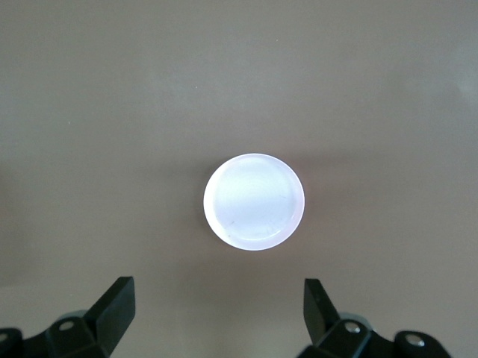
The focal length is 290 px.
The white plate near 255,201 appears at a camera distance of 54.6 centimeters.
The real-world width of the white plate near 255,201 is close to 18.5 centimeters.
